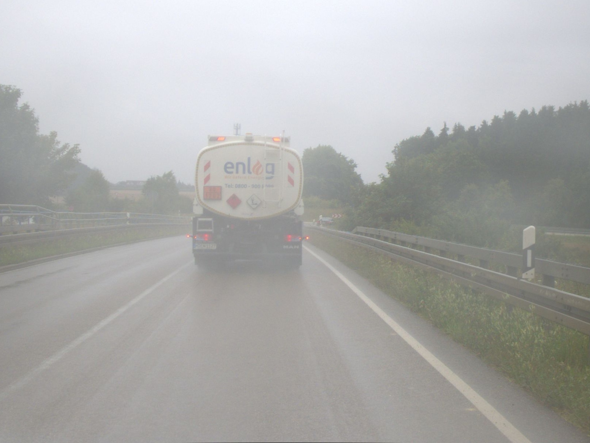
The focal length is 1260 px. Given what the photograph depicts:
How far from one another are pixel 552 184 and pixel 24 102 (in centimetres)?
5044

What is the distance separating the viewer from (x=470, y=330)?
14308mm

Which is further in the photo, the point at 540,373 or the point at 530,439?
the point at 540,373

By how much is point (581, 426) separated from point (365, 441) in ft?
5.23

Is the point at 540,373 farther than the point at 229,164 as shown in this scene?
No

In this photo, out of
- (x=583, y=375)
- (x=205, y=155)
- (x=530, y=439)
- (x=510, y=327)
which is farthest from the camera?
(x=205, y=155)

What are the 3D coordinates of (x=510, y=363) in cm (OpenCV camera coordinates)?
(198, 130, 1164)

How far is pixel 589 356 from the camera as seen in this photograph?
11.5m

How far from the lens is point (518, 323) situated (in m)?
13.0

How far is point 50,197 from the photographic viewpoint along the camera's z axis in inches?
2808

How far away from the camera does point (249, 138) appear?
27.3 metres

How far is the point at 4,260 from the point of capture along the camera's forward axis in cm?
2848

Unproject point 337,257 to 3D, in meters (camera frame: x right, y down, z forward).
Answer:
(0.92, 0.76, 27.37)

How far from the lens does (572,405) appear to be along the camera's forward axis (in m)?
9.21

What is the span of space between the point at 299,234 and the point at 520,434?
18.7 m

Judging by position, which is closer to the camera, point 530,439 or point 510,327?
point 530,439

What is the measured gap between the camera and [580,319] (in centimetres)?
1321

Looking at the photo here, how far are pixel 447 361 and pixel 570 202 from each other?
2418 millimetres

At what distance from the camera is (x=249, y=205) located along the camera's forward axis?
2732 centimetres

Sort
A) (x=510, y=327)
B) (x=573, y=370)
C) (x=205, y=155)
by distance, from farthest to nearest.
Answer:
(x=205, y=155) → (x=510, y=327) → (x=573, y=370)

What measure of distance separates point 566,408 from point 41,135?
176 feet

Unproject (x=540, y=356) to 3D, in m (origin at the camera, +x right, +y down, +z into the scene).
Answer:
(2.01, 1.09, 10.36)

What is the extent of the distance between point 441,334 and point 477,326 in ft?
1.70
